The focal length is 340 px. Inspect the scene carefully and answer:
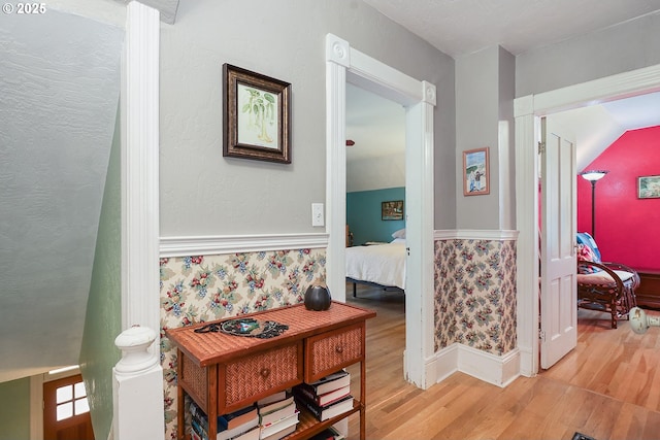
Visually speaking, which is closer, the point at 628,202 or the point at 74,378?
the point at 74,378

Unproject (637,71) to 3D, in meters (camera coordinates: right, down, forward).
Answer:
(1.96, -0.95, 2.17)

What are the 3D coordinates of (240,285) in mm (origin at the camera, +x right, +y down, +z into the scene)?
(-406, 301, 1551)

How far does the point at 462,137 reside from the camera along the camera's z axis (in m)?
2.73

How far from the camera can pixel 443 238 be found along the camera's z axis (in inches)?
104

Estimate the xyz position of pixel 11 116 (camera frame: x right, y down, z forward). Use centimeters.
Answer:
(-128, -41, 137)

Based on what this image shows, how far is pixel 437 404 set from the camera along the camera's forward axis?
7.28 ft

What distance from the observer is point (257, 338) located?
1216 mm

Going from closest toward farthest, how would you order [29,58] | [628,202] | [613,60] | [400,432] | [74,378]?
[29,58] < [400,432] < [613,60] < [74,378] < [628,202]

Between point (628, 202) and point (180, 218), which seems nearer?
point (180, 218)

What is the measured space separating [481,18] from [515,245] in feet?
5.37

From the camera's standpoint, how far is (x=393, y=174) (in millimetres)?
6852

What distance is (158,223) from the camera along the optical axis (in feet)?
4.40

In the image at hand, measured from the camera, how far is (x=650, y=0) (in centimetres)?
200

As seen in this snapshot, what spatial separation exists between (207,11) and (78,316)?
239cm

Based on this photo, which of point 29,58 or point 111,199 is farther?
point 111,199

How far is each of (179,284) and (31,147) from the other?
2.97 feet

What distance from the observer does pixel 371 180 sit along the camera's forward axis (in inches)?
290

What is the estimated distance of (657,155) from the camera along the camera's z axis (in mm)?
4773

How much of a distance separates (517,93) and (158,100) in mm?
2619

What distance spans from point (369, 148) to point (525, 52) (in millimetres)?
3510

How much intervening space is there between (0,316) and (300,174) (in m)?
2.23

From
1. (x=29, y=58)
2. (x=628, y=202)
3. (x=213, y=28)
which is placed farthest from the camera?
(x=628, y=202)
